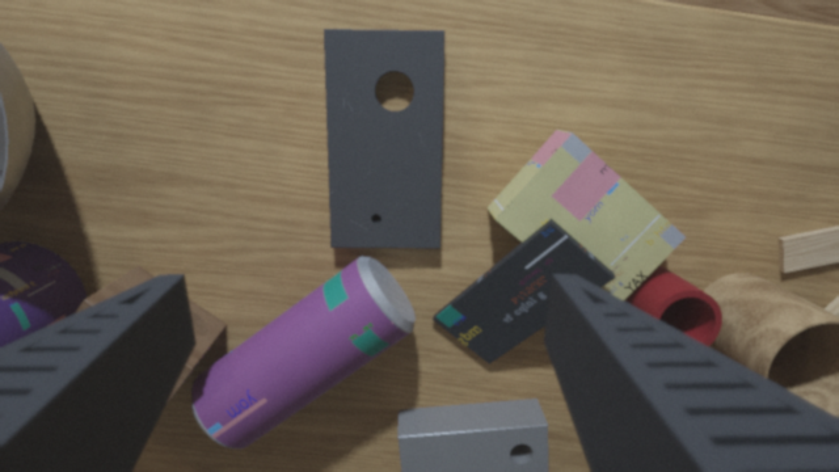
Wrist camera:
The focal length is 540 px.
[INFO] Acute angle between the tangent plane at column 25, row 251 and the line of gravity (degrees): 0
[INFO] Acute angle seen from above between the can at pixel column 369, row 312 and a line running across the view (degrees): 37
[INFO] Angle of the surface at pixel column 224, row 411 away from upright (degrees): 76
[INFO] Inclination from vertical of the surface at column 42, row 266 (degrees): 0
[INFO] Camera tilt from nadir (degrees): 15
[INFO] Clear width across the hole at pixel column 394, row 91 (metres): 0.02
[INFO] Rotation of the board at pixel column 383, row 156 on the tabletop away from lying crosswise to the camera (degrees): 89
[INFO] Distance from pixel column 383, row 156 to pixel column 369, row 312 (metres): 0.09
